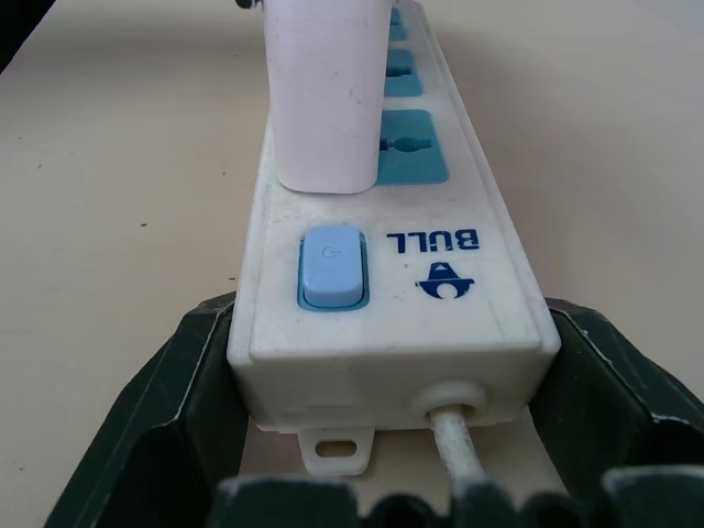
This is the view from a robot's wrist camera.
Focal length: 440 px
What distance is the point at (275, 248) from the camera at? Give it in metres.
approximately 0.085 meters
Camera distance of the charger at (325, 94)? Give it in metres.
approximately 0.080 meters
What distance separates the blue switch at (331, 268) from the camera? Give it in metres.
approximately 0.076 meters
How far away from the viewer does the power strip at (440, 297) sit? Give it in metres.
approximately 0.075 meters
distance the blue switch at (331, 268) and the power strip at (440, 297)
Give it in metres.
approximately 0.019 meters
Tell me the distance from the viewpoint to the point at (450, 290). Give it in metres.
approximately 0.076 meters
From the camera, how far is the point at (245, 360)? Give it in metres.
approximately 0.069 meters
Depth estimate for the point at (574, 325), please. Give it in metres.
approximately 0.073 meters
